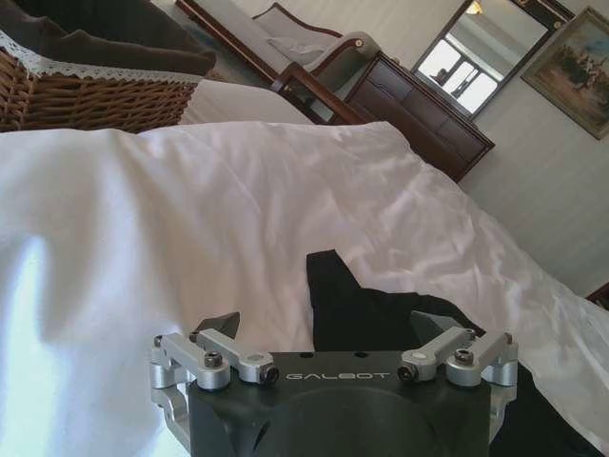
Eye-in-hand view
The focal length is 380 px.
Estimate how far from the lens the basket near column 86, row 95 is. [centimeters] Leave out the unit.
40.9

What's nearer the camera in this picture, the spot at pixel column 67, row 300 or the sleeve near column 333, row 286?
spot at pixel column 67, row 300

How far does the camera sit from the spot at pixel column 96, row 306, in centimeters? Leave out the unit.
17.6

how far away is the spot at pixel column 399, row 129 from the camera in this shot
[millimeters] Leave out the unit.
3003

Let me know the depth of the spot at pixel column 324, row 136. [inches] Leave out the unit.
28.7

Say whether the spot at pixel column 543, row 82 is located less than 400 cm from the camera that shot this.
yes

